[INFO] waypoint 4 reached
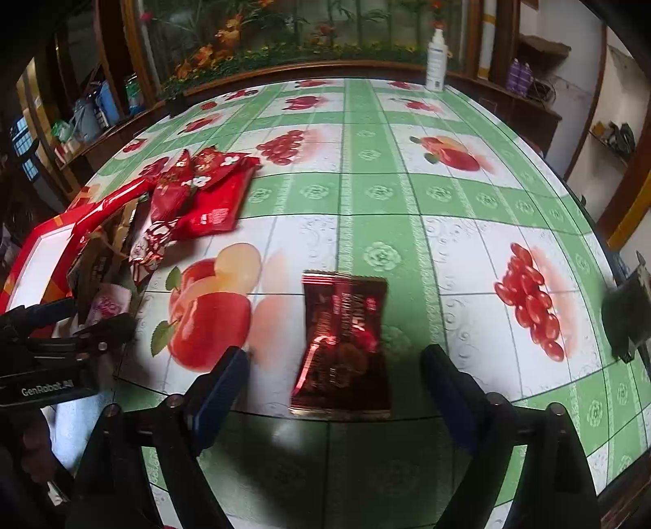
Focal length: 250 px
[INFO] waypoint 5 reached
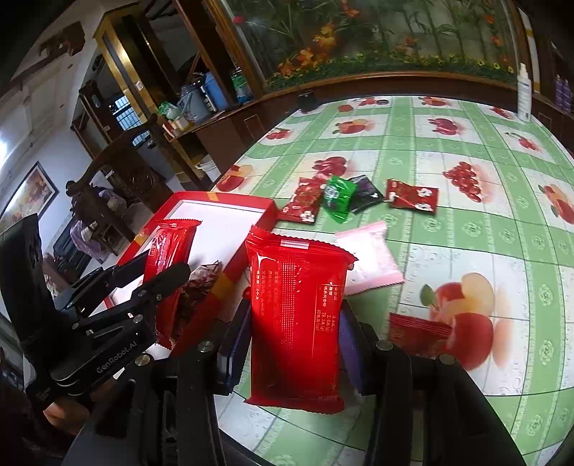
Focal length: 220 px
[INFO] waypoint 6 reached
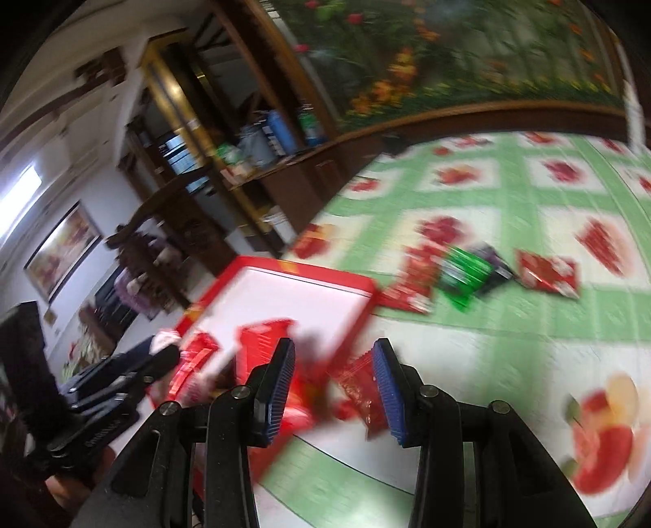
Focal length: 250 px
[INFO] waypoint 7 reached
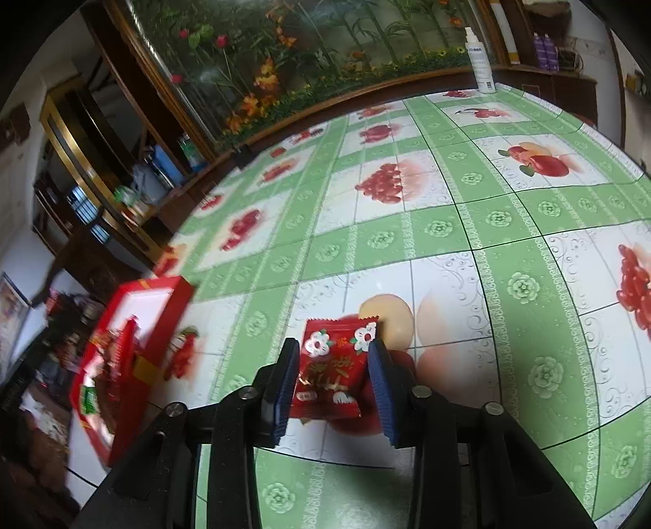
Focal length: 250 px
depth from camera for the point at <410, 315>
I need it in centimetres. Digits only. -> 14.7
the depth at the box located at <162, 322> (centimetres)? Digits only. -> 23.8
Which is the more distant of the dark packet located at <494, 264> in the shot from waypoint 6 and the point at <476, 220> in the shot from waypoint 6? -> point at <476, 220> in the shot from waypoint 6
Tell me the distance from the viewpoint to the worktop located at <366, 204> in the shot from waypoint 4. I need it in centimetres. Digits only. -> 18.2
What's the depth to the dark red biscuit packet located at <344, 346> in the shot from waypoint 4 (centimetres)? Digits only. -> 12.2
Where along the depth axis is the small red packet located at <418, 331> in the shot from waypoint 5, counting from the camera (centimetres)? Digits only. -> 13.9
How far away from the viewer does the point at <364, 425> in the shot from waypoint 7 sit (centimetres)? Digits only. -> 11.6
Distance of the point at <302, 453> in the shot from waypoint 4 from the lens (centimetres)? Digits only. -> 9.3
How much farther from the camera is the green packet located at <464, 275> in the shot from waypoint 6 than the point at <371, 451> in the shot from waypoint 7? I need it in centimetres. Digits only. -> 8.9
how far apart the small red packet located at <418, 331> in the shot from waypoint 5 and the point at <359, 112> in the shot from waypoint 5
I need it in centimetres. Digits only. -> 52.8
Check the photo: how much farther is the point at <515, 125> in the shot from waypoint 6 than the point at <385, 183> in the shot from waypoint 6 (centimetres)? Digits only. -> 28.8
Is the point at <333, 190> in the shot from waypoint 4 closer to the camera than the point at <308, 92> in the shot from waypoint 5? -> yes
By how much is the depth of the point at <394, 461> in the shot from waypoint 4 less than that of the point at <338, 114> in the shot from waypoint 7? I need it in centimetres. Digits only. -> 97.3
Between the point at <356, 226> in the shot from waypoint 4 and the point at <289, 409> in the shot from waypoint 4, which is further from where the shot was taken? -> point at <356, 226> in the shot from waypoint 4
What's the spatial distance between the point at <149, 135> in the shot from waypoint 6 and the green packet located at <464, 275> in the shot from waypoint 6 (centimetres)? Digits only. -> 404.8
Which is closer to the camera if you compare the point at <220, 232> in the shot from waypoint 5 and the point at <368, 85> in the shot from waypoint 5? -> point at <220, 232> in the shot from waypoint 5
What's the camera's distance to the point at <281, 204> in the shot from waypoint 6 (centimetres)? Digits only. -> 173.4
